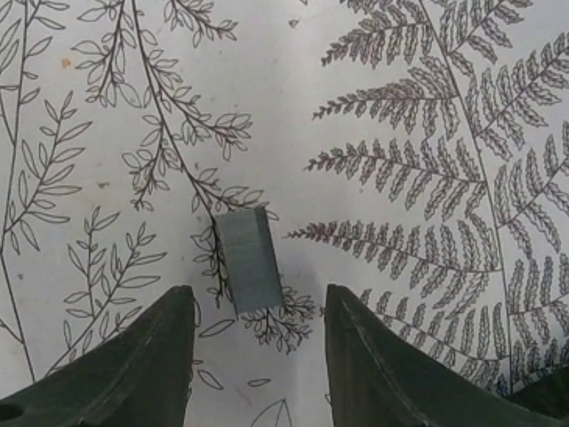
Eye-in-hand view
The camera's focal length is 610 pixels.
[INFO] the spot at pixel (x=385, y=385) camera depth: 86 mm.
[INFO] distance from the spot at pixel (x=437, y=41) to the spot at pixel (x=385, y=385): 94 mm.
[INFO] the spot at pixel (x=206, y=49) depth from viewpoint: 144 mm.
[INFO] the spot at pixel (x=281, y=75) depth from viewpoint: 147 mm.
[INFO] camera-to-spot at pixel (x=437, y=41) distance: 149 mm.
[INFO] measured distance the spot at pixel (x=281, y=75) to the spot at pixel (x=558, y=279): 91 mm.
